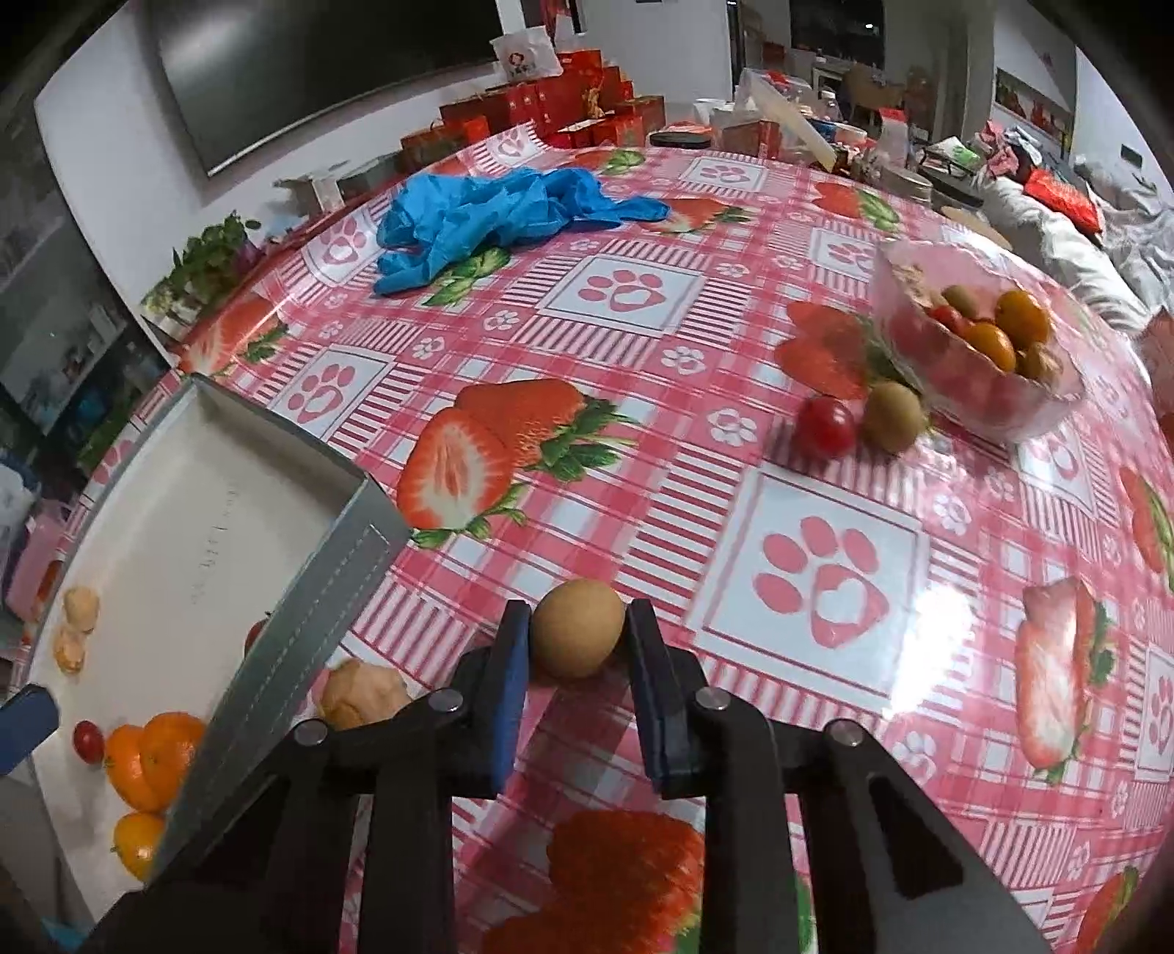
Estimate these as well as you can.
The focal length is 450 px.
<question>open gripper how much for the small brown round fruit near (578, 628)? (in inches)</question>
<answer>I'd put it at 0.9 in.</answer>
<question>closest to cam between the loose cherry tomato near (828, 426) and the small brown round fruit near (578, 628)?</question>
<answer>The small brown round fruit, I think.</answer>
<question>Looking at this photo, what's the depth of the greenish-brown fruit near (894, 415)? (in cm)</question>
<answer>Depth: 13.4 cm.</answer>
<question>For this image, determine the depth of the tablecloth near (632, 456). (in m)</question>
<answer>The camera is 0.162 m from the tablecloth near (632, 456).</answer>
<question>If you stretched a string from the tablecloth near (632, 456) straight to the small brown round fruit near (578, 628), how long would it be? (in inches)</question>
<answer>I get 2.9 in.</answer>
